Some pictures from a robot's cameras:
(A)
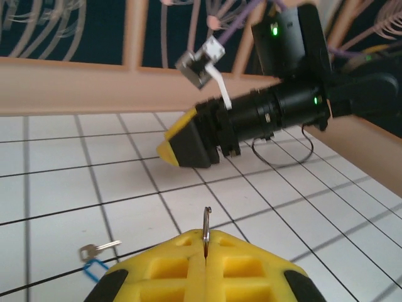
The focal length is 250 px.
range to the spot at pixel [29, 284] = 28.2 centimeters
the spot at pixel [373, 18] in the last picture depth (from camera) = 70.5 centimeters
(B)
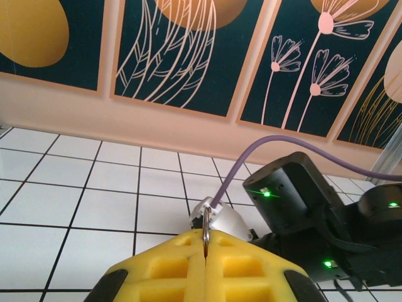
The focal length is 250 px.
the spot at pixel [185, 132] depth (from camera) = 71.2 centimeters
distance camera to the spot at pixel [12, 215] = 37.1 centimeters
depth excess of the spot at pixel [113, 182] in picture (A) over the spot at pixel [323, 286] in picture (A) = 7.5 centimeters
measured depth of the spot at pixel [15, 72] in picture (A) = 52.8 centimeters
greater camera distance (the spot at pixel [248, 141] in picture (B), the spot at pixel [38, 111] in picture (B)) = the spot at pixel [248, 141] in picture (B)
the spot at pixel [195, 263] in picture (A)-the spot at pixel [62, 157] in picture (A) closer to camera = the spot at pixel [195, 263] in picture (A)
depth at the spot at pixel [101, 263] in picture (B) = 34.1 centimeters
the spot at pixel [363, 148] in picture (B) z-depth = 85.2 centimeters
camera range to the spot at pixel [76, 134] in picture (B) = 66.1 centimeters
